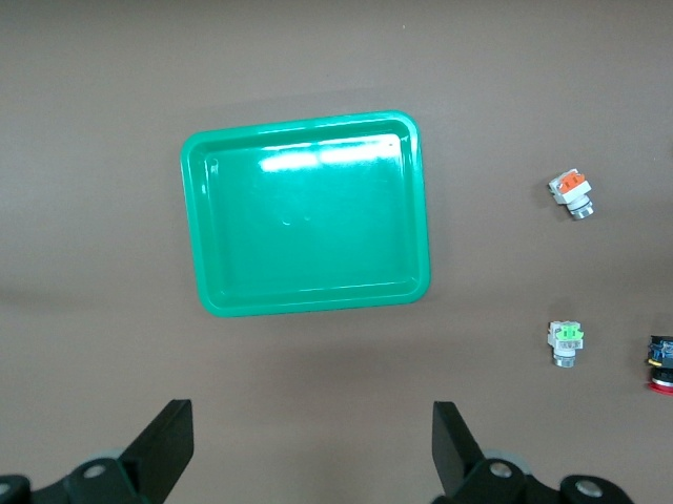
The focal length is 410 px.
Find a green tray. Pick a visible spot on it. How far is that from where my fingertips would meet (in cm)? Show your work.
Where the fingertips would meet: pixel (314, 410), depth ≈ 16.4 cm
Green tray: pixel (304, 215), depth ≈ 59.7 cm
Ahead = object depth - fingertip depth = 59.7 - 16.4 = 43.3 cm
Right of the fingertips ≈ -4.1 cm
Down from the fingertips ≈ -12.2 cm
Total distance = sqrt(ahead^2 + right^2 + down^2) = sqrt(43.3^2 + (-4.1)^2 + (-12.2)^2) = 45.2 cm
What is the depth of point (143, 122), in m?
0.596
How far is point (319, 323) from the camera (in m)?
0.618
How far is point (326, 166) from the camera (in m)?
0.586
